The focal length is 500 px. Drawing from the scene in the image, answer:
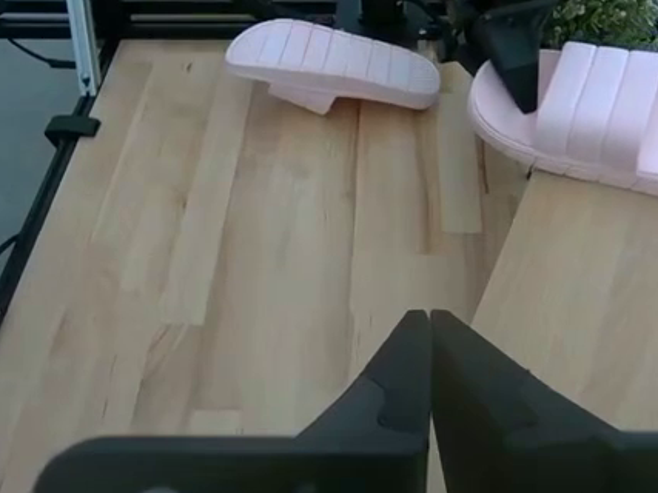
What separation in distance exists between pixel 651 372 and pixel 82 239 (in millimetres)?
538

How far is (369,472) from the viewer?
3.5cm

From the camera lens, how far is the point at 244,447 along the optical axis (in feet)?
0.118

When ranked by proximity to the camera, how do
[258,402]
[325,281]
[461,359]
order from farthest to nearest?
[325,281]
[258,402]
[461,359]

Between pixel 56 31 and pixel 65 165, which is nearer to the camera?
pixel 65 165

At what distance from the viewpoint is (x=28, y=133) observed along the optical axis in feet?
6.199

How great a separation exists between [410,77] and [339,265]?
24.7 centimetres

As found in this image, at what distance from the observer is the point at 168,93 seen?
0.663 m

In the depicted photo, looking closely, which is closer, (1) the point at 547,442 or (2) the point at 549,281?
(1) the point at 547,442

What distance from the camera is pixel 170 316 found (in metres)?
0.504

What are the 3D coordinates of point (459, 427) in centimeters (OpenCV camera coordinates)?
(2.0, 2.8, 7.6)

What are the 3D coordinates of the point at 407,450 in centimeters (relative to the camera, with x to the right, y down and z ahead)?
(0.6, 1.4, 3.5)

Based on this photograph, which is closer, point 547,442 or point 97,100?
point 547,442

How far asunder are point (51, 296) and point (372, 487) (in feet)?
1.855

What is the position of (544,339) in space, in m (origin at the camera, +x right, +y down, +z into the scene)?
(0.136, 0.059, 0.303)

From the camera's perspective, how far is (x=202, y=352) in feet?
1.581

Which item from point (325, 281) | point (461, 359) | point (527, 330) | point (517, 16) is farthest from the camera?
point (325, 281)

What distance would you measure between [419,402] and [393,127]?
0.562m

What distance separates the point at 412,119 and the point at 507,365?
0.559 m

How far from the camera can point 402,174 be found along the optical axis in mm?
561

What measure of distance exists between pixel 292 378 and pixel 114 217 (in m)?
0.272

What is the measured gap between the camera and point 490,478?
0.063 meters

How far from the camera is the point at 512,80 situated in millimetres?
344
